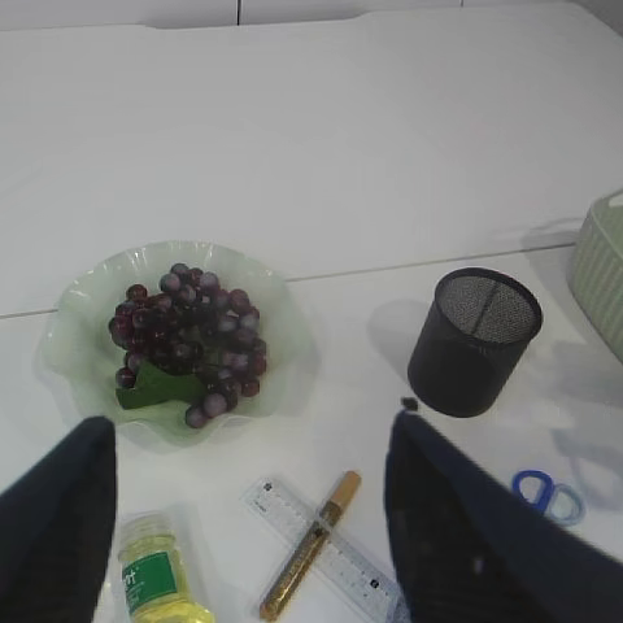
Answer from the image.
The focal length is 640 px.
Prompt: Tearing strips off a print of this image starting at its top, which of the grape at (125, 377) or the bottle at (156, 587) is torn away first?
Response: the grape

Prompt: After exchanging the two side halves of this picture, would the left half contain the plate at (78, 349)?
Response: no

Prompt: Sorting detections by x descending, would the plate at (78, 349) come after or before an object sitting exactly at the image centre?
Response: after

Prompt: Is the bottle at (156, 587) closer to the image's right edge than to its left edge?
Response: no

